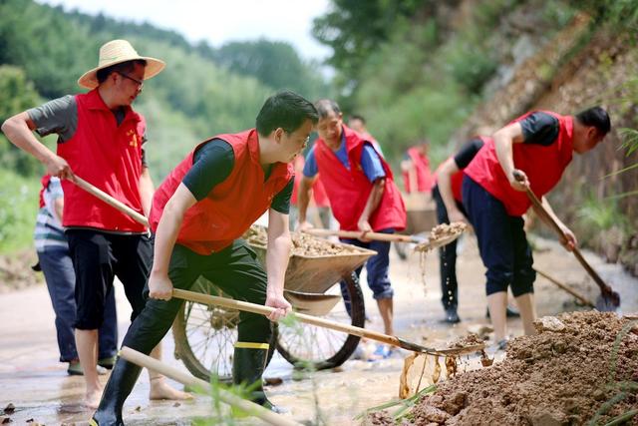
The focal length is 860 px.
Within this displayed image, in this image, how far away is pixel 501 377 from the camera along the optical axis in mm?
3836

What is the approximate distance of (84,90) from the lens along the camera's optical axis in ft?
94.7

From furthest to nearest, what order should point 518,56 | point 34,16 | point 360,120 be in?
point 34,16 > point 518,56 > point 360,120

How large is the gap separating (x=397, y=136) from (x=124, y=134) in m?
20.7

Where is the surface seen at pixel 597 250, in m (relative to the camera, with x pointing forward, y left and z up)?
(8.92, -2.87, -0.39)

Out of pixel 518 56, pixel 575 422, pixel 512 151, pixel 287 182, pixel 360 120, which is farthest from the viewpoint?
pixel 518 56

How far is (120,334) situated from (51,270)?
5.62 feet

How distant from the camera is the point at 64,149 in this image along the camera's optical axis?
15.3ft

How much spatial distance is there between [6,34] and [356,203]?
86.1ft

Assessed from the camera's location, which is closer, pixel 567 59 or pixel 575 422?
pixel 575 422

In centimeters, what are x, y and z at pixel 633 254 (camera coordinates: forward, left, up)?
(765, -278, -37)

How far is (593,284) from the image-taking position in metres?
7.88

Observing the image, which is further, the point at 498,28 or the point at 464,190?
the point at 498,28

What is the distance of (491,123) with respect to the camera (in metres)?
15.3

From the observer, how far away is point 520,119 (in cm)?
563

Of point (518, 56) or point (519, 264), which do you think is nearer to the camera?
point (519, 264)

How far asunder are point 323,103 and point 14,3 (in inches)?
1071

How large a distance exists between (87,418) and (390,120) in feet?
71.1

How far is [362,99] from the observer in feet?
99.1

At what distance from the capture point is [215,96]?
233 ft

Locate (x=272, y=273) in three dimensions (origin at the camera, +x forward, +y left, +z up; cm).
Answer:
(406, 22, -29)

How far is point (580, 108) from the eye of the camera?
10.2 m

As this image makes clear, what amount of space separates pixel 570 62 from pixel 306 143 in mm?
9878
